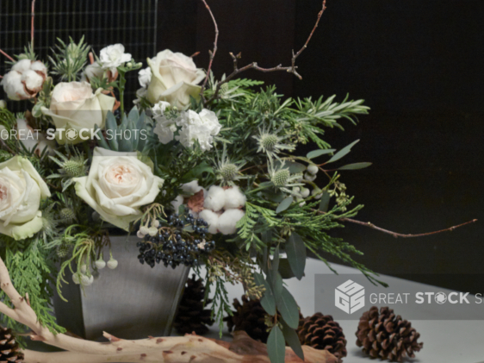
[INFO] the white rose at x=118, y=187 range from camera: 1.52 meters
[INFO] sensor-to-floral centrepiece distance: 1.54 meters
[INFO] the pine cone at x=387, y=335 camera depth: 1.68 meters
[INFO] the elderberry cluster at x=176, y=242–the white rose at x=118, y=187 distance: 0.08 meters
